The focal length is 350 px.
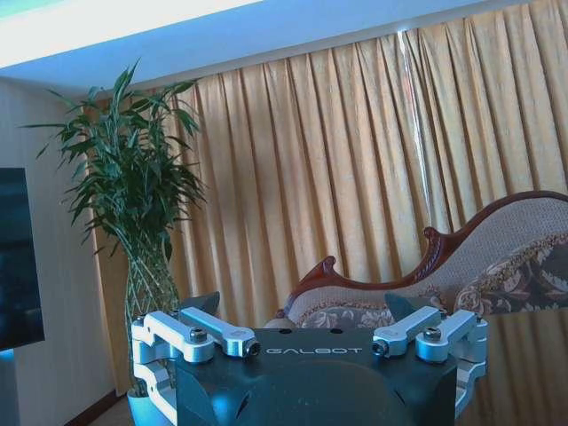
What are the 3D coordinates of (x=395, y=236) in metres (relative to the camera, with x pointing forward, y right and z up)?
(2.424, 0.762, -0.130)

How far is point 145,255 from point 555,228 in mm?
2119

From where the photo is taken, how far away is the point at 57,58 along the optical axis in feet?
6.559

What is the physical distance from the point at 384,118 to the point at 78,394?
2820 mm

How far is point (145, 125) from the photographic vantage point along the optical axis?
2135 mm

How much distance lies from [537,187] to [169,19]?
250.9 cm

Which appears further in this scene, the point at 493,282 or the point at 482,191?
the point at 482,191

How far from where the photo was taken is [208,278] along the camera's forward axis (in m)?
2.606

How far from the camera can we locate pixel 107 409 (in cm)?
251.0

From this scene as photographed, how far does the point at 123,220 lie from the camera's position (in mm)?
1900

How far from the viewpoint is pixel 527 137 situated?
2348 mm

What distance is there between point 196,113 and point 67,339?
1.824 m

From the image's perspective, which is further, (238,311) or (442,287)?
(238,311)

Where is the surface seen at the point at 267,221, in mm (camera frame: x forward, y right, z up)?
(2569, -132, -27)

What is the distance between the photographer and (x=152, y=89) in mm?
2647

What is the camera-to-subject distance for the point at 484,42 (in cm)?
241.1

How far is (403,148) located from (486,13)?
3.636 feet

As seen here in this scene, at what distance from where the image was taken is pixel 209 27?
6.372 ft

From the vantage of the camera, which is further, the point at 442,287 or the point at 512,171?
the point at 512,171

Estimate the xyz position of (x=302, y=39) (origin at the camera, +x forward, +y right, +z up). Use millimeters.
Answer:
(2270, 108, 1165)

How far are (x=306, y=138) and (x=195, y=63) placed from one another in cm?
91.0
